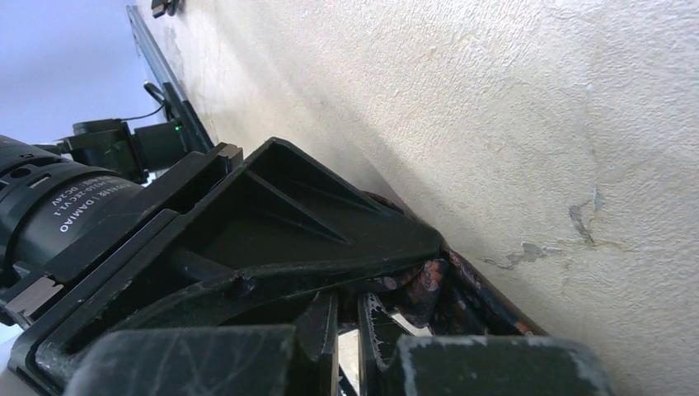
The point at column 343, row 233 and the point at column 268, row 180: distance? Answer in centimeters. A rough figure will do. approximately 4 centimeters
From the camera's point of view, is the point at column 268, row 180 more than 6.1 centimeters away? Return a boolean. true
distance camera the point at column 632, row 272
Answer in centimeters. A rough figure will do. approximately 9 centimeters
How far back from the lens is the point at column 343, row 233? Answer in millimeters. approximately 132 millimeters
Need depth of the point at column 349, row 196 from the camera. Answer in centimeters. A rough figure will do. approximately 15 centimeters
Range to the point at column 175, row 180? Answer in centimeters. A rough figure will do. approximately 13 centimeters
